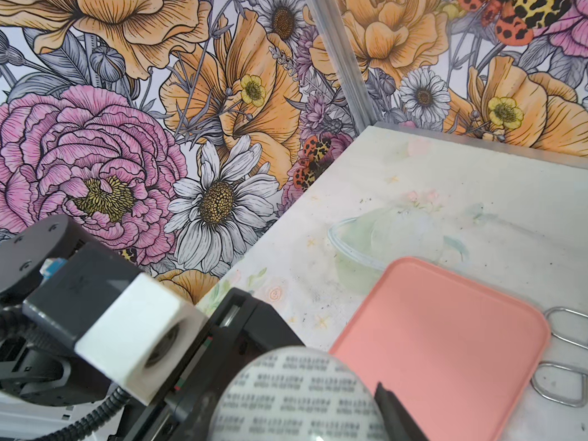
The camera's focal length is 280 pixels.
**Question:** Is the spot at pixel (397, 247) set back farther from the camera than the lid at (295, 414)?
**Answer:** Yes.

**Question:** Between the spot at pixel (397, 247) and the spot at pixel (318, 66), how far is it? Report lengths in centimetres.
**Answer:** It comes to 46.8 centimetres.

**Question:** I'd like to know which is nearer the camera: the spot at pixel (318, 66) or the spot at pixel (550, 391).
**Answer:** It's the spot at pixel (550, 391).

**Question:** What's the depth to the spot at pixel (24, 208)? Report lengths in centimetres.
**Answer:** 52.7 centimetres.

**Question:** How much distance separates the camera from the spot at pixel (560, 220)? Report lengths in centimetres.
**Answer:** The spot at pixel (560, 220) sits about 39.7 centimetres away.

**Question:** how far apart the spot at pixel (560, 220) and the lid at (295, 414)
Report lengths in centimetres.
**Answer:** They're about 50.2 centimetres apart.

**Question:** Which object has the greater depth, the spot at pixel (19, 132) or the spot at pixel (507, 286)?
**Answer:** The spot at pixel (19, 132).

